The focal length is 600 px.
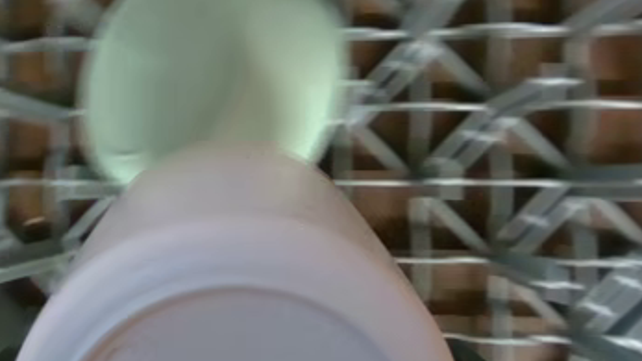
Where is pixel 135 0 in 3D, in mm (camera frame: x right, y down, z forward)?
(-77, -74, 240)

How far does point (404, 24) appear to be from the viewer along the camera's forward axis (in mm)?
304

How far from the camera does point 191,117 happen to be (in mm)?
210

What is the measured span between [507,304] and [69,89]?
0.248 metres

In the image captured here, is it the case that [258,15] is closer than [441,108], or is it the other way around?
[258,15]

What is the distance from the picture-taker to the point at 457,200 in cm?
30.4

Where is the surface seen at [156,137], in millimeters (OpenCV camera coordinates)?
(-60, -16, 213)

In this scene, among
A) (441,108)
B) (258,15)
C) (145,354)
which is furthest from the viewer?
(441,108)

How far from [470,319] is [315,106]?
14.8 centimetres

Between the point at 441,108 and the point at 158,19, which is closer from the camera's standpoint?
the point at 158,19

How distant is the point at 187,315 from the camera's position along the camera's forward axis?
0.247 feet

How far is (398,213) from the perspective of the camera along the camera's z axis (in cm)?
30.6

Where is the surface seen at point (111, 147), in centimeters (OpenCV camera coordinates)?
(-8.1, -1.3, 22.5)

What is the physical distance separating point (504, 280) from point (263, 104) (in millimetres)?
159

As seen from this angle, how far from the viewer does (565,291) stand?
304 mm

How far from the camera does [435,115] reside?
302mm

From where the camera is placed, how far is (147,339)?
75mm

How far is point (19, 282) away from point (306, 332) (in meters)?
0.288

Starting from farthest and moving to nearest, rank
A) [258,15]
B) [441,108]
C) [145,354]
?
[441,108] → [258,15] → [145,354]

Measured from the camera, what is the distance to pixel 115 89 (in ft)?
0.767

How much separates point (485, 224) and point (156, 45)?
179 mm
